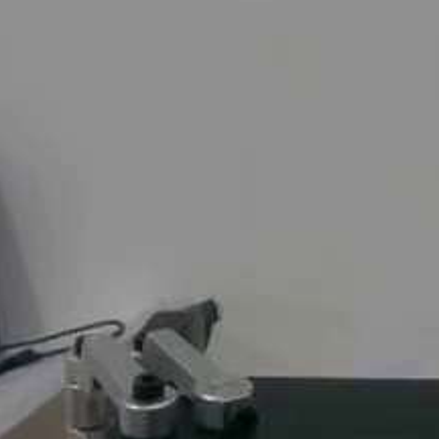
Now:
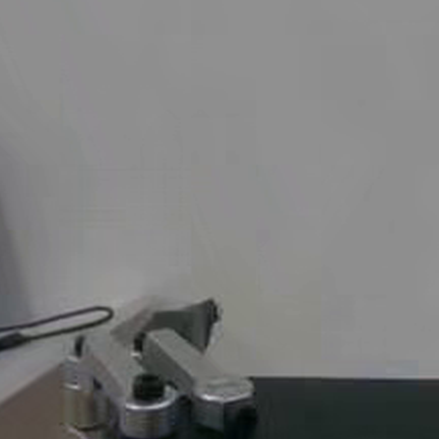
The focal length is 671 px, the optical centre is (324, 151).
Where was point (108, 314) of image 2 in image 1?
[119, 327]
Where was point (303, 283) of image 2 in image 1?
[312, 290]
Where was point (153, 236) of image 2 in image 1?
[161, 247]
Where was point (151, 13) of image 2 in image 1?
[153, 23]
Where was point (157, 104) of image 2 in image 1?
[162, 115]
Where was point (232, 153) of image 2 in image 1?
[238, 162]
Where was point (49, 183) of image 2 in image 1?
[56, 196]
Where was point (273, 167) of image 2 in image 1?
[279, 175]
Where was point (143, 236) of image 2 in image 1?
[151, 247]
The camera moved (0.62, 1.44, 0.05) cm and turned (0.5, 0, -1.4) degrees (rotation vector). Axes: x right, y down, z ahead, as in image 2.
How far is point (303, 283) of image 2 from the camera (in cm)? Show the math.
In image 1: (312, 290)
Lens distortion: small
With the camera's turn undone = (312, 290) rotated by (-0.5, 0, 1.4) degrees = (309, 296)
Parallax in y = 296 - 283 = 13 px
Pixels from centre = 296 - 151 = 145 px
Depth = (focal length * move down - pixels from centre * move ahead) / parallax = (671 * 1.44 - 145 * 0.05) / 13 = (966.24 - 7.25) / 13 = 958.99 / 13 = 73.8 cm
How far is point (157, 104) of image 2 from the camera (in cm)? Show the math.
In image 1: (162, 115)
Lens distortion: small
With the camera's turn undone = (162, 115) rotated by (-0.5, 0, 1.4) degrees = (163, 117)
Parallax in y = 117 - 104 = 13 px
Pixels from centre = 117 - 151 = -34 px
Depth = (focal length * move down - pixels from centre * move ahead) / parallax = (671 * 1.44 - (-34) * 0.05) / 13 = (966.24 - (-1.7)) / 13 = 967.94 / 13 = 74.5 cm
